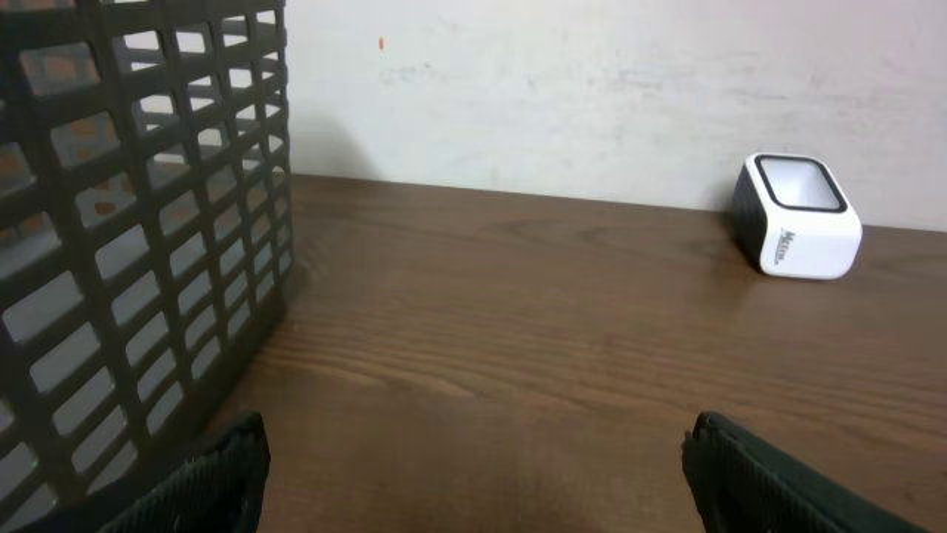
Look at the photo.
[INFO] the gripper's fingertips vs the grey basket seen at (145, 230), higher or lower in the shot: lower
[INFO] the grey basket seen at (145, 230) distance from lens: 19.8 centimeters
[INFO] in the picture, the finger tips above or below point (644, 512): above
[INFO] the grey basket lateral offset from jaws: 13.8 centimeters to the left
